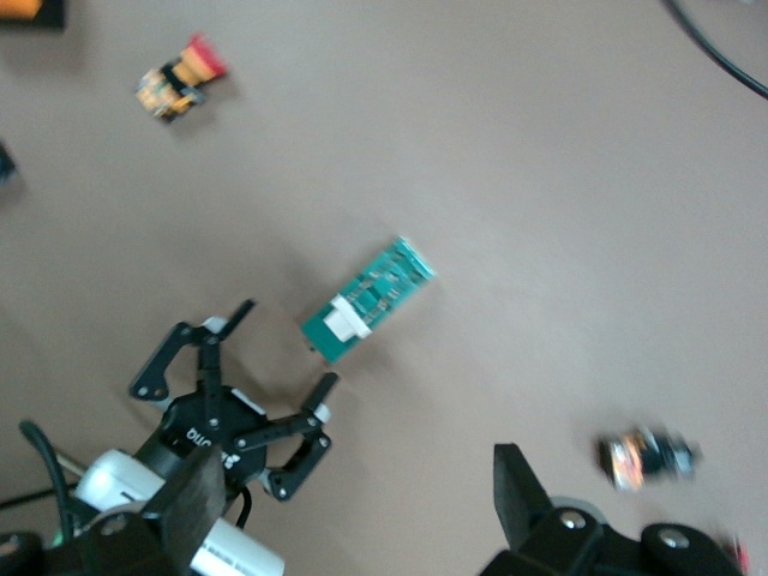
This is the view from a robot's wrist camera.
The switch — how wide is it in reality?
0.044 m
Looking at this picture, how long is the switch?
0.126 m
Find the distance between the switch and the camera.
0.396 m
